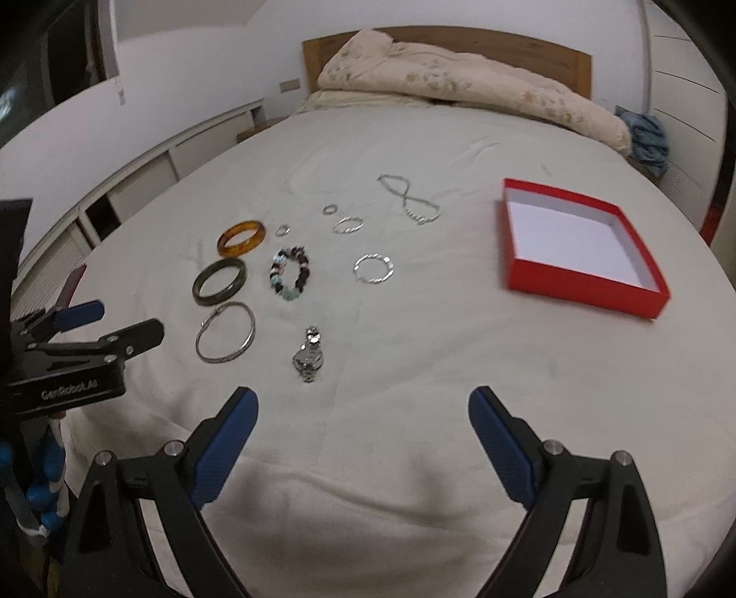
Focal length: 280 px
Depth of the red box at (584, 290) from the viewer in inches?
8.3
Depth of the watch at (307, 354) from the viewer in inches?
8.8
Depth of the surface at (334, 82) from the viewer in inches?
44.3
Depth of the surface at (336, 461) from the viewer in inches?
6.5
Depth of the surface at (320, 215) from the viewer in inches?
14.9
Depth of the surface at (498, 300) from the viewer in inches?
9.5
What's the depth of the surface at (507, 188) in this frame in inches?
13.7
